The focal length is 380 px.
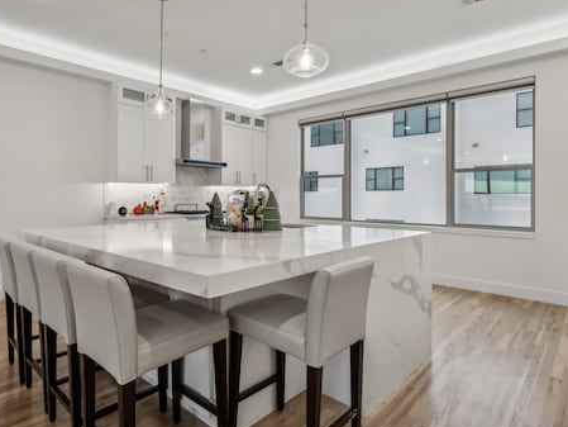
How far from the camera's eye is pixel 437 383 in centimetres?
246

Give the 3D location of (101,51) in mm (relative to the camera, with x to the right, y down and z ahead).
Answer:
(-2204, -1957, 4278)

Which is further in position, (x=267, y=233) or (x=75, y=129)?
(x=75, y=129)

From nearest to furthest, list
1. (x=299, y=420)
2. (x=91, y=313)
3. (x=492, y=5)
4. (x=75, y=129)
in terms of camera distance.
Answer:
(x=91, y=313), (x=299, y=420), (x=492, y=5), (x=75, y=129)

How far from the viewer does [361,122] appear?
19.5 feet

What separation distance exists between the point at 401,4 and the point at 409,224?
2.93 meters

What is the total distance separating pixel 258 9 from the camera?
3.43 metres

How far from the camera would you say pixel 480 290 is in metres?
4.74

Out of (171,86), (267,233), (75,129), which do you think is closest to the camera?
(267,233)

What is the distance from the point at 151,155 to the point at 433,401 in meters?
4.24

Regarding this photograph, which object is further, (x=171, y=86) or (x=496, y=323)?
(x=171, y=86)

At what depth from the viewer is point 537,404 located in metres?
2.26

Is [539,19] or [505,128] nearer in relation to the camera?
[539,19]

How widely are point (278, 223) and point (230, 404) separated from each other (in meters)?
1.15

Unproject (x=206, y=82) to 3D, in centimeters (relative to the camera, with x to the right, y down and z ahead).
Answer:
(-120, -201, 563)

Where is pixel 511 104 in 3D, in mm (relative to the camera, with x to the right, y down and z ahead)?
(2636, -1282, 4623)

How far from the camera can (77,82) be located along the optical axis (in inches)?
173

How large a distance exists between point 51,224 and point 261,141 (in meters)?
3.72

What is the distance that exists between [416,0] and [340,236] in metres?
2.45

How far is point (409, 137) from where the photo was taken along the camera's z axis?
5.49 metres

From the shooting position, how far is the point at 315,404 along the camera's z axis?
150 cm

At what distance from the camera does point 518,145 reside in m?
4.59

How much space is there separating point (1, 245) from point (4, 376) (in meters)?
0.86
